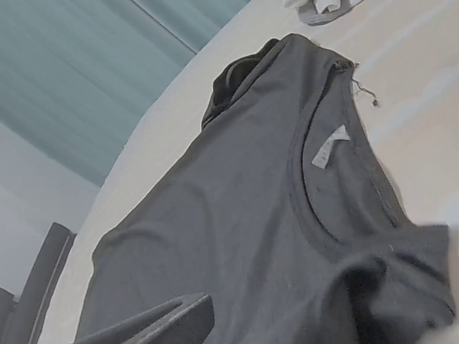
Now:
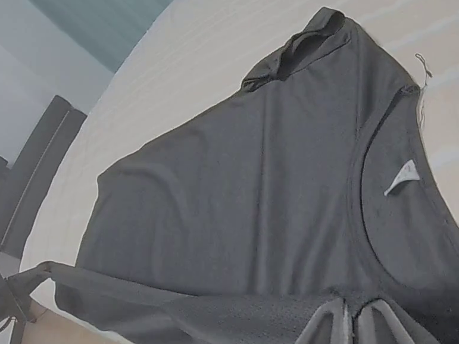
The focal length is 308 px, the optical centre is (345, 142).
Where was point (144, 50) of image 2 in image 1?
[119, 166]
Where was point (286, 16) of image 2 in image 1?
hidden
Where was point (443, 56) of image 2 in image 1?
[383, 96]
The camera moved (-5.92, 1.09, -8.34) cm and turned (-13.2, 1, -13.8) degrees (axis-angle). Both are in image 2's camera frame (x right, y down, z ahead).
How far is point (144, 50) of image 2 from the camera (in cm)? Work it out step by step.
Match in image 1: (119, 166)
Lens distortion: too large to triangulate
Depth ≈ 102.8 cm
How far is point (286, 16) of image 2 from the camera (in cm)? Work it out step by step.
Match in image 1: hidden, so can't triangulate
Depth ≈ 50.1 cm
